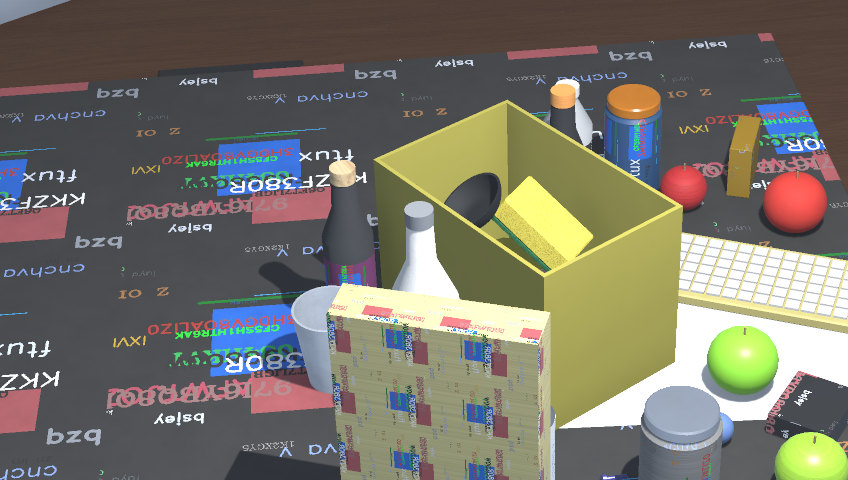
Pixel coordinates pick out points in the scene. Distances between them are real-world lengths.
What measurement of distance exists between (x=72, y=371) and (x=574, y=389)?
23.50 inches

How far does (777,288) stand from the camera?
2.181 m

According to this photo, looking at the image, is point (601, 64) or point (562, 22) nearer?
point (601, 64)

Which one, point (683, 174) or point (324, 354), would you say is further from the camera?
point (683, 174)

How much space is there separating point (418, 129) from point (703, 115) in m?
0.401

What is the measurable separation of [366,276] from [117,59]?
2026mm

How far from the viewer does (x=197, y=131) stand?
256.2 cm

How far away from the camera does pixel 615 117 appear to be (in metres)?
2.307

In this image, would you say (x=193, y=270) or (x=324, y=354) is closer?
(x=324, y=354)

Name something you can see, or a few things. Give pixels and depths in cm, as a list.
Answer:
- jar (634,131): 230.2 cm

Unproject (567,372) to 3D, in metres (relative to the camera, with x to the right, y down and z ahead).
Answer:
(0.157, 0.145, 1.980)

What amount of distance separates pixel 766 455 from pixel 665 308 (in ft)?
0.658

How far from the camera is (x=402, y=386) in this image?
5.784 ft

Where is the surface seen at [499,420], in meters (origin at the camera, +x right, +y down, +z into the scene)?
(0.073, 0.175, 1.753)

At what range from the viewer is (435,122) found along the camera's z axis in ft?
8.385

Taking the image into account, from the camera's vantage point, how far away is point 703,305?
7.153 feet

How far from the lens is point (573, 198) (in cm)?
213.1

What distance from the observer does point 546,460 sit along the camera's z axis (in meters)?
1.813
